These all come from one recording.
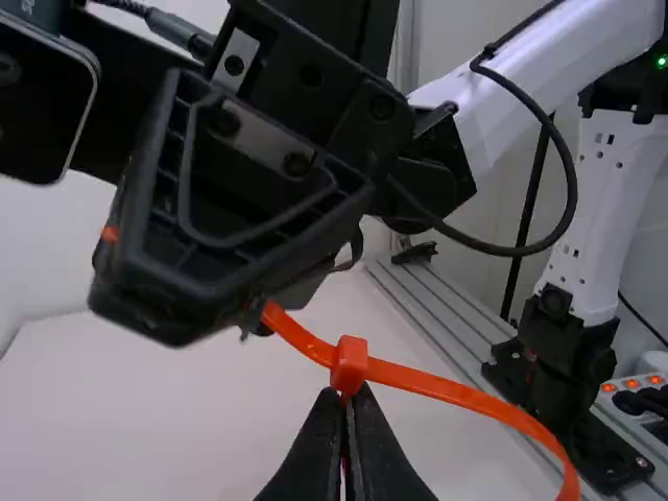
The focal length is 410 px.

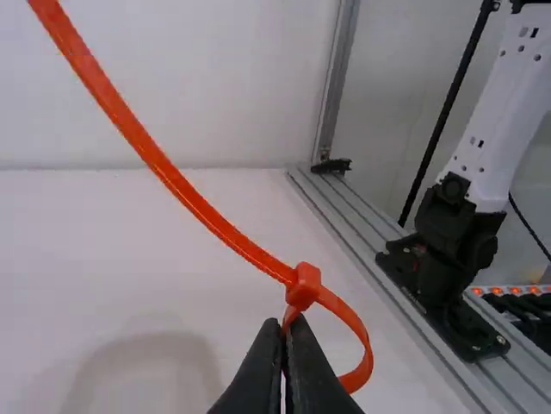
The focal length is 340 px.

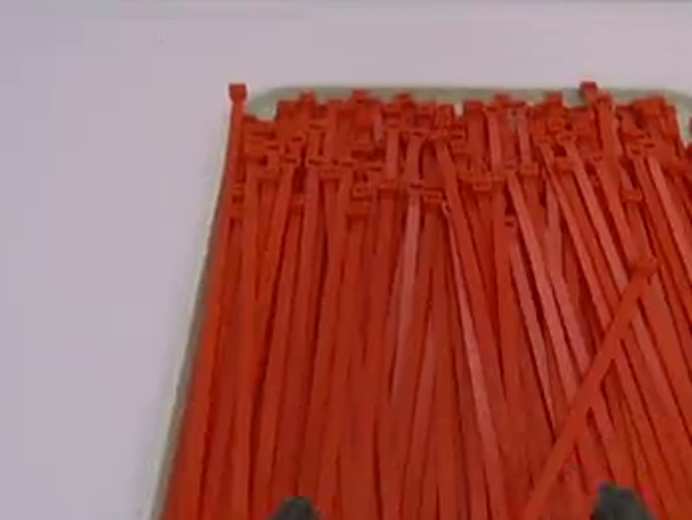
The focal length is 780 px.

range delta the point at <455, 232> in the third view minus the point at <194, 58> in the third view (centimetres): -13
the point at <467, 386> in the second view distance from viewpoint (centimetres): 37
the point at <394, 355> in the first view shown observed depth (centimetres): 65
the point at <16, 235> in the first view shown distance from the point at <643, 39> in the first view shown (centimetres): 90
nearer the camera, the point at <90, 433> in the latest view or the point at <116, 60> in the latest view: point at <90, 433> in the latest view
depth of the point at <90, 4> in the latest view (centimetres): 52
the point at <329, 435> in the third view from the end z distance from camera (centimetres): 7
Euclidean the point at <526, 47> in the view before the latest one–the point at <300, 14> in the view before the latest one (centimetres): 55
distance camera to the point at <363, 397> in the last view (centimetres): 30
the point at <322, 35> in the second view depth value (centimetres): 78
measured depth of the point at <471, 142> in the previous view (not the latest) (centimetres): 36
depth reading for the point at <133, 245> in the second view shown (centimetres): 54
